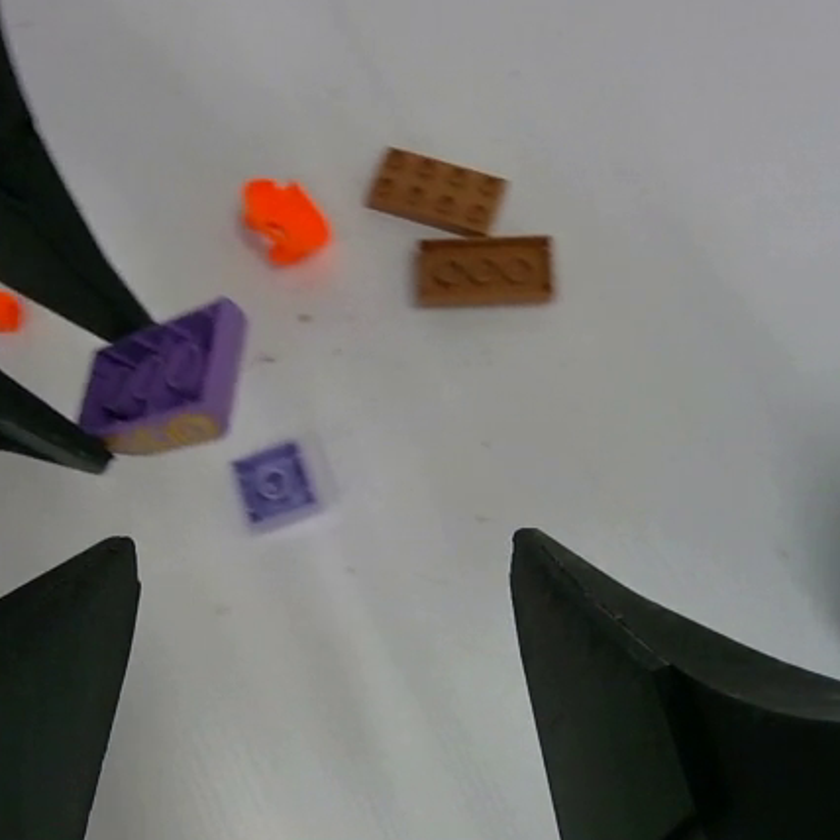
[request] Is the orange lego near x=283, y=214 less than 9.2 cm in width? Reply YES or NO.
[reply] YES
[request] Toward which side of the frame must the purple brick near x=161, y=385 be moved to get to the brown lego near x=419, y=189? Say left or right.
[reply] right
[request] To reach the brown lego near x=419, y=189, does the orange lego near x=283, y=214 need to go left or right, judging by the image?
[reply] right
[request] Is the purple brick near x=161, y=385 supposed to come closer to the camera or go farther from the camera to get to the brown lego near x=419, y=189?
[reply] farther
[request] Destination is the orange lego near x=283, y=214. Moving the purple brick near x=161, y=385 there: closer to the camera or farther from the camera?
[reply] farther
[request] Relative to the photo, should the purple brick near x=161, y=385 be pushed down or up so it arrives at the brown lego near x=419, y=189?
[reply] up
